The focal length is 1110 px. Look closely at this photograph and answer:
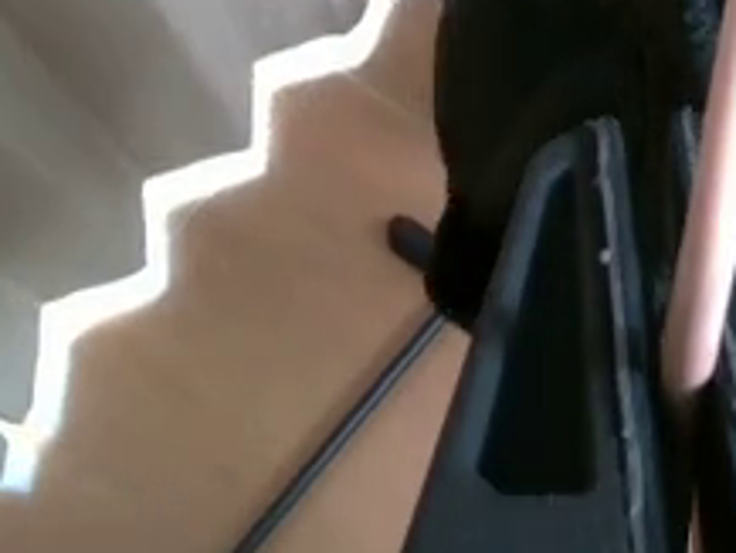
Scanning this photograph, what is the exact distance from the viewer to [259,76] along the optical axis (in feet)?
4.218

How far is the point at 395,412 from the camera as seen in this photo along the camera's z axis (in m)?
1.302

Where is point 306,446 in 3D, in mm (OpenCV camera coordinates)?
(-64, 192, 1312)

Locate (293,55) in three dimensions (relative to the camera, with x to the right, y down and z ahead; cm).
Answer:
(-8.2, -25.6, 129.5)

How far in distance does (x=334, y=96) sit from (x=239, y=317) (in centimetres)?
30.2

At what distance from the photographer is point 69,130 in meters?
1.147

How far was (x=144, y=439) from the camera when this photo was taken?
135.8 cm

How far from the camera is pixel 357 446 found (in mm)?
1296

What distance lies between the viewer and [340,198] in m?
1.443

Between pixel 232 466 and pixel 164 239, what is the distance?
0.283 metres

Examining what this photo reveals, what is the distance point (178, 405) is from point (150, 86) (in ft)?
1.299

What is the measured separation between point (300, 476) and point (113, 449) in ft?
0.748

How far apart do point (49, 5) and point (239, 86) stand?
0.288m

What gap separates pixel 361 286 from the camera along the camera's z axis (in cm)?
138.2

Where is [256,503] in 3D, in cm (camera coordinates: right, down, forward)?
(-11.9, 25.3, 129.6)

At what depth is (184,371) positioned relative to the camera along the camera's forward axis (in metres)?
1.387

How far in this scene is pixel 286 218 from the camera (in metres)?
1.445

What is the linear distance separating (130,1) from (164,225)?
34.8cm
